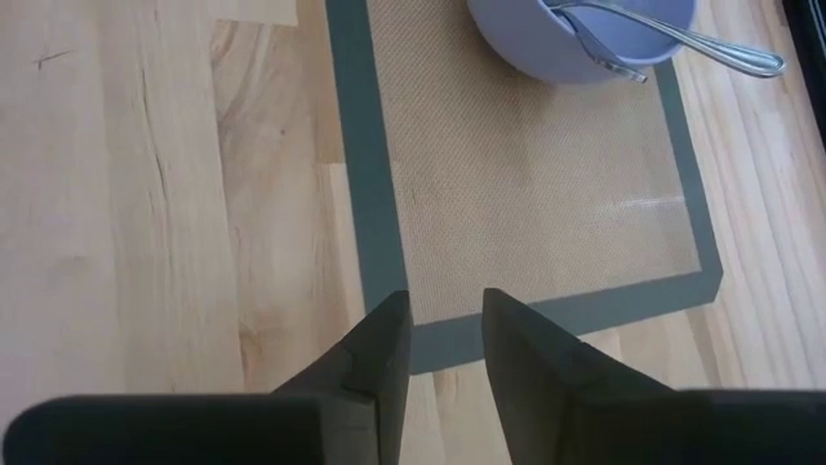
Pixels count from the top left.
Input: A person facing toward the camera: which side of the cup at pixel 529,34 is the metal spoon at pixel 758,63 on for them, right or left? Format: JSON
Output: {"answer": "left"}
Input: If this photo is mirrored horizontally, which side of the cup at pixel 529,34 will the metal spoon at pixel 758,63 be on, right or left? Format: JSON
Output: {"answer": "left"}
